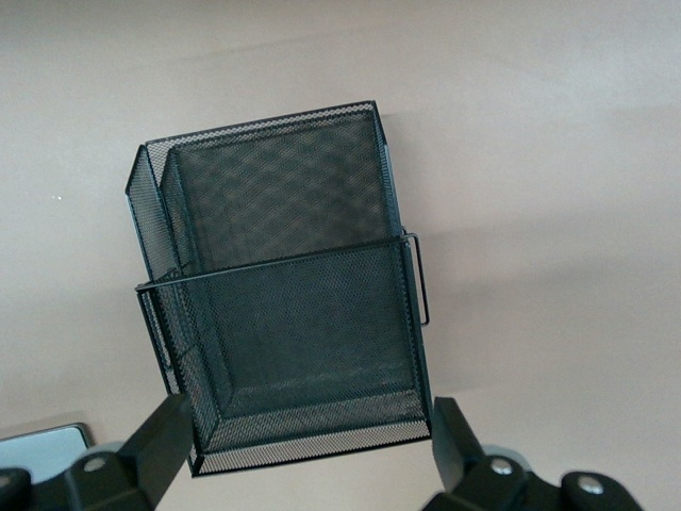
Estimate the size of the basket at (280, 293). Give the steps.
Physical size ≈ 37.0 cm
Edges: (252, 122), (311, 457)
Size in the image = √((311 − 252)² + (457 − 122)²) = 340 px
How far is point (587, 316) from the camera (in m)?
0.536
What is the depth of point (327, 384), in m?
0.542
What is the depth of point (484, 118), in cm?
48.6
